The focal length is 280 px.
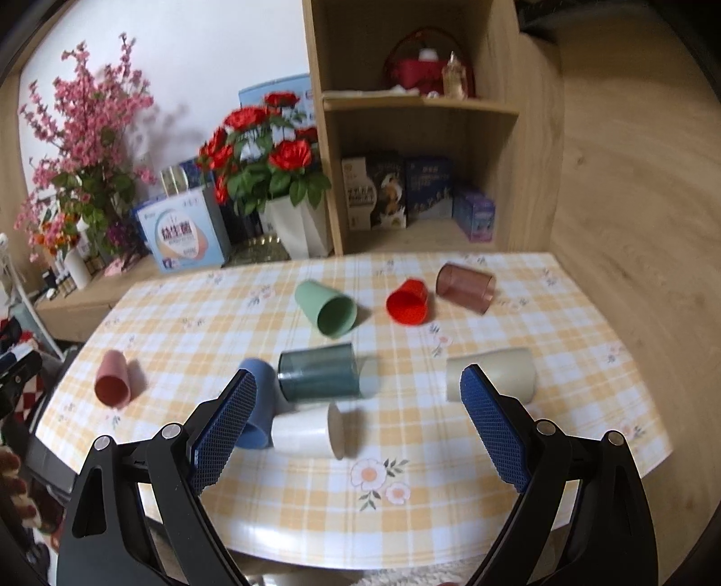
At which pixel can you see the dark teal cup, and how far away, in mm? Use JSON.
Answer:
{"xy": [320, 372], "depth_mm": 315}

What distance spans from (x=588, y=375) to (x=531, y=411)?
0.447 feet

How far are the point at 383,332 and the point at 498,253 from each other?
393 mm

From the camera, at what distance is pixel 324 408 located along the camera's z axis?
0.270m

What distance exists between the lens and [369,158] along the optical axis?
706 mm

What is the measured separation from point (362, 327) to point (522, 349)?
25.4 cm

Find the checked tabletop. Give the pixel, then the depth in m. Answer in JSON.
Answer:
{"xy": [563, 325], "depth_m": 0.401}

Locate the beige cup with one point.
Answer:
[494,372]

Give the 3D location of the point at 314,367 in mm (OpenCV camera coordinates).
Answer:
(-49, 80, 318)

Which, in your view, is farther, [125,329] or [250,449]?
[125,329]

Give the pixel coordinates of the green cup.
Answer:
[327,309]

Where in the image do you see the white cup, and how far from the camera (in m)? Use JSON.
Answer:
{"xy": [307, 431], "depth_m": 0.252}

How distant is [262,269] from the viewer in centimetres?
65.3

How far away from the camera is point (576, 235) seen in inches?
18.66

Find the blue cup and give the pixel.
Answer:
[257,406]

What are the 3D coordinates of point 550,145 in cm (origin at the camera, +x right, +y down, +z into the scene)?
(44.3, -35.1, 44.7)

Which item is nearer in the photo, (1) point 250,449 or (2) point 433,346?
(1) point 250,449

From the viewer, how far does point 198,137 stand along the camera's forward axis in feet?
2.572

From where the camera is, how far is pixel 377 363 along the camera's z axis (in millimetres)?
392

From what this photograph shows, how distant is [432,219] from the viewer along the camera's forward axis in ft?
2.833

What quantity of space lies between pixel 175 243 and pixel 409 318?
0.730 m

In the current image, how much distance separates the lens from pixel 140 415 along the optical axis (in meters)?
0.322

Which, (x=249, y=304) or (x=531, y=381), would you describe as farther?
(x=249, y=304)
